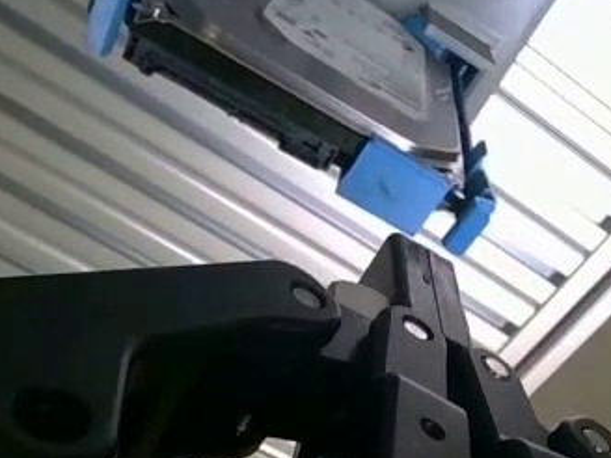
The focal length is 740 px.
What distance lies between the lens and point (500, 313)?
1.310 feet

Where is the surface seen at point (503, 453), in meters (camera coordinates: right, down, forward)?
(0.027, 0.031, 0.096)

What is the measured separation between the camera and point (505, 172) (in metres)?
0.362

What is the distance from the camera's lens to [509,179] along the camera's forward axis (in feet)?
1.192

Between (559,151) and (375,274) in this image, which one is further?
(559,151)

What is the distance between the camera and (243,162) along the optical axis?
375mm

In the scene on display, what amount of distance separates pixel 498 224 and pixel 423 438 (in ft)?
0.990

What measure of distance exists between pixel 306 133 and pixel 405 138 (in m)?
0.027

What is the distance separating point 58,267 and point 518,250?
24.8 cm

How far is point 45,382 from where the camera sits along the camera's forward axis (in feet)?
0.245

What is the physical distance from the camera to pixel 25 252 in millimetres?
412

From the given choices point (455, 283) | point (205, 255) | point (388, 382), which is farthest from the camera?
point (205, 255)

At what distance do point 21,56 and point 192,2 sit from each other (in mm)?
189

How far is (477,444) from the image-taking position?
4.06 inches

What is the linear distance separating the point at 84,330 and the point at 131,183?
311 mm

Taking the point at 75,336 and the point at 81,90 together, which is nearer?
the point at 75,336

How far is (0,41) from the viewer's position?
1.189 ft

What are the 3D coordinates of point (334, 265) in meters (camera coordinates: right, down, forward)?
(0.016, 0.020, 0.395)

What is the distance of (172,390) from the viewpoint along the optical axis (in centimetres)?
9.5

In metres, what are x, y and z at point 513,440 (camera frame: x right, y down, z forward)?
(0.028, 0.029, 0.096)

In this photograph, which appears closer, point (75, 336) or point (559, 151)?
point (75, 336)

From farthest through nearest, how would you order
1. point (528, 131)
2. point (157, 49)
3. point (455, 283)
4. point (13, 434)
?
point (528, 131), point (157, 49), point (455, 283), point (13, 434)
